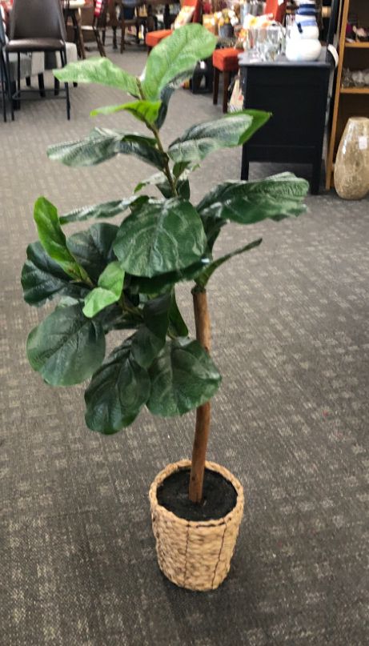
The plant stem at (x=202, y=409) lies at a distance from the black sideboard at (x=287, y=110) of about 295cm.
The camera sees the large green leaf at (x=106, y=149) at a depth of 193cm.
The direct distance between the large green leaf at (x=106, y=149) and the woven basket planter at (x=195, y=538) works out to 88cm.
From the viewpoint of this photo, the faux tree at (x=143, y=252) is 188cm away.
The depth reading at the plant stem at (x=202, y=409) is 226cm.
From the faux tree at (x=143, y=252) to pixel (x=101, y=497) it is 102cm.
